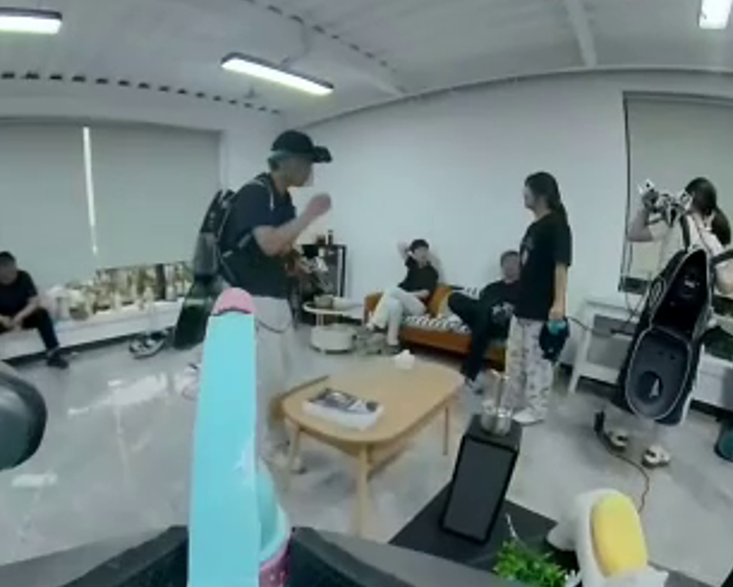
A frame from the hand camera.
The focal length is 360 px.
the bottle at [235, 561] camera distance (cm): 7.0
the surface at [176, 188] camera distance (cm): 370.1
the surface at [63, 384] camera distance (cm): 209.4
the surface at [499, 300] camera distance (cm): 315.0
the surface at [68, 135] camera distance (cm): 273.9
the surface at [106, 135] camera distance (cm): 304.4
